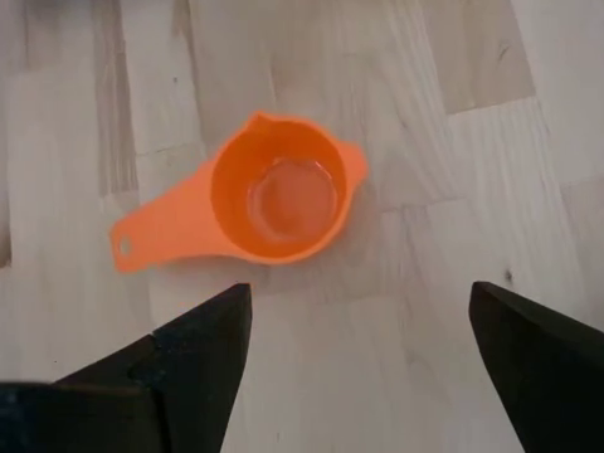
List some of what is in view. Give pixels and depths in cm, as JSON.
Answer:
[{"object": "upright orange cup", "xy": [281, 200], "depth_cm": 23.1}]

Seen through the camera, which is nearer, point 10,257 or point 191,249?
point 191,249

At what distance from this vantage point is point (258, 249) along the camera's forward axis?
205 millimetres

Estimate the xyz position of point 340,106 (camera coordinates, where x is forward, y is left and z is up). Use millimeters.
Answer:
(234, -22, 69)

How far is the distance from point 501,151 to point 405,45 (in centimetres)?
8.1

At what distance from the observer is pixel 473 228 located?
210mm

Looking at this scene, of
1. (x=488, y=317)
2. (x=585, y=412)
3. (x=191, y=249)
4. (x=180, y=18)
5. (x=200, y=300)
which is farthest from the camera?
(x=180, y=18)

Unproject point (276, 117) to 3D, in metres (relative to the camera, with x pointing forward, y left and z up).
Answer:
(0.200, 0.012, 0.053)

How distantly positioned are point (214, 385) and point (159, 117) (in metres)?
0.22

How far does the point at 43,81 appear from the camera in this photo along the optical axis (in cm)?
28.1

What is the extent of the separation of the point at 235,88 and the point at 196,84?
0.085ft

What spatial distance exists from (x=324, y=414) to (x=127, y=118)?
0.21 meters

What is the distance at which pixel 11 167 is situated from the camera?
0.28m

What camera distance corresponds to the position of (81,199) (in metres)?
0.26

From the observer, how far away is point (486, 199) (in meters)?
0.21

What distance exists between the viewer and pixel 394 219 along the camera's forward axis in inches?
8.63

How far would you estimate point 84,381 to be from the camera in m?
0.06

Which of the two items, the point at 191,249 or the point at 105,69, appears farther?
the point at 105,69
